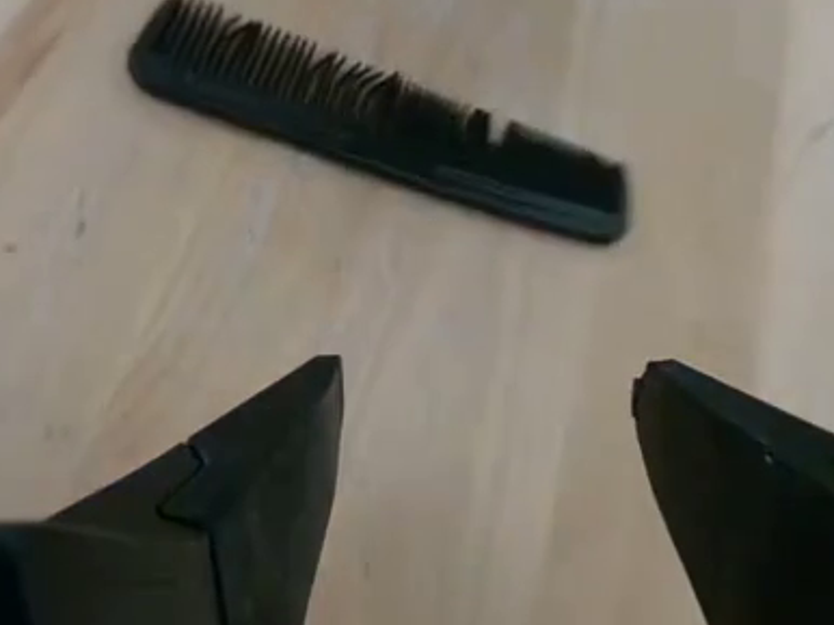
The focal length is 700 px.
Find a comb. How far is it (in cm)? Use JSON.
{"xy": [379, 115], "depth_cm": 17.8}
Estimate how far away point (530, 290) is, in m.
0.17
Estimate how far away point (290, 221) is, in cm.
16.2
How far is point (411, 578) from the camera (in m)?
0.14
